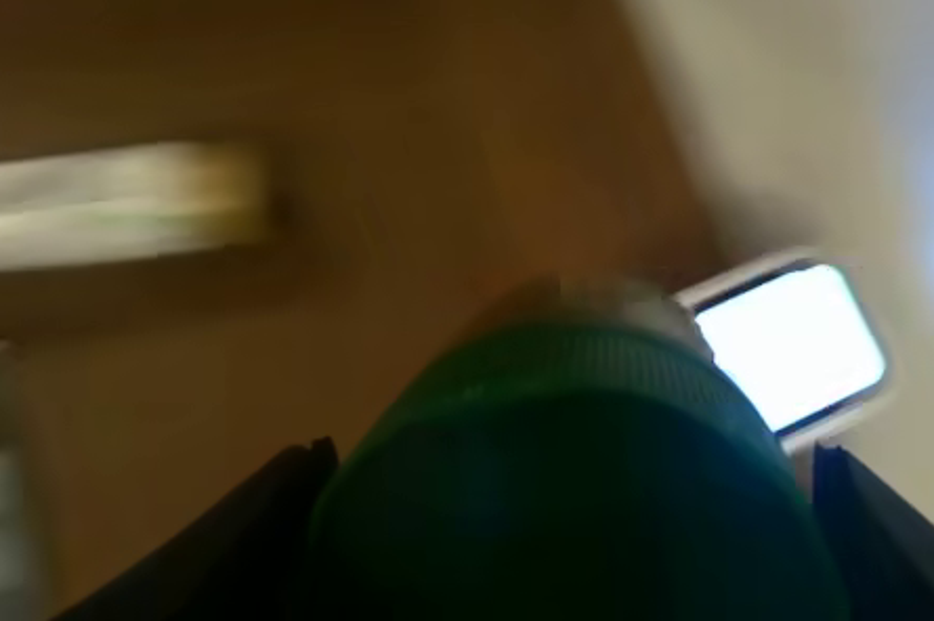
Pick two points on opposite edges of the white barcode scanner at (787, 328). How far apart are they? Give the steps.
True size: about 8.8 cm
Edges: (747, 262), (847, 425)
Apparent size = sqrt((847 - 747)^2 + (425 - 262)^2) = 191 px
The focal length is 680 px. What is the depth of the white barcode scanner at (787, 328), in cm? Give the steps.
Distance = focal length * true size / apparent size = 680 * 8.8 / 191 = 31.3 cm
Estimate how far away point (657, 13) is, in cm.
46.7
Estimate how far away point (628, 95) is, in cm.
43.7
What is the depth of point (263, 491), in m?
0.08
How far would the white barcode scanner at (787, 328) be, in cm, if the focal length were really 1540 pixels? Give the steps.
Distance = focal length * true size / apparent size = 1540 * 8.8 / 191 = 71.0 cm
